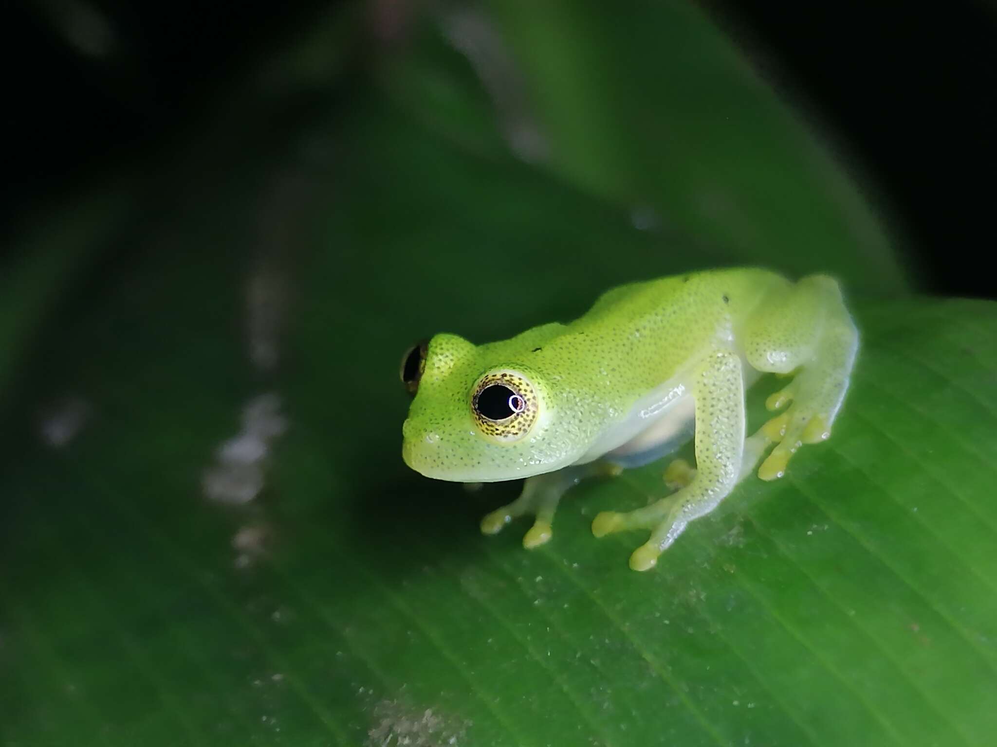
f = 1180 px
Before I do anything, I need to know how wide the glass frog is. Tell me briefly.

The physical width of the glass frog comes out to 0.5 inches.

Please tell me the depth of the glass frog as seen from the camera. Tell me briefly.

From the viewpoint of this photo, the glass frog is 2.1 inches away.

